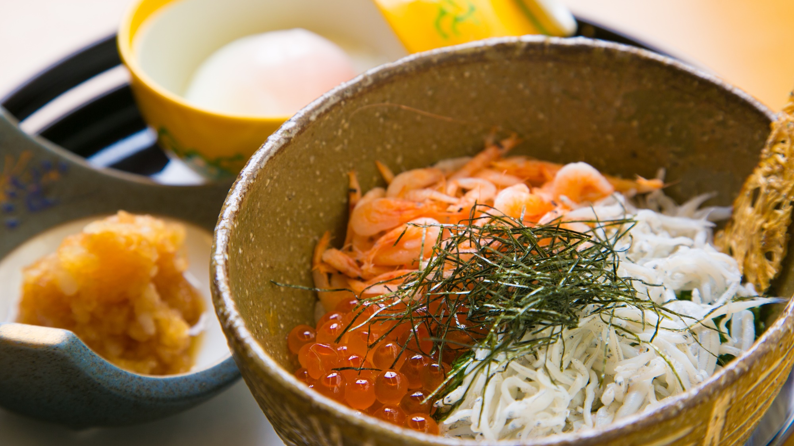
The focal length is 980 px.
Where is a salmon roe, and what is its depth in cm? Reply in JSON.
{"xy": [374, 363], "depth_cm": 23.7}
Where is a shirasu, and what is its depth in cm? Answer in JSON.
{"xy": [624, 339], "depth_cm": 23.8}
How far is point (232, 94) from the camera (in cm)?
33.5
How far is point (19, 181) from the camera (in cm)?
31.3
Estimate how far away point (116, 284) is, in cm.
27.9
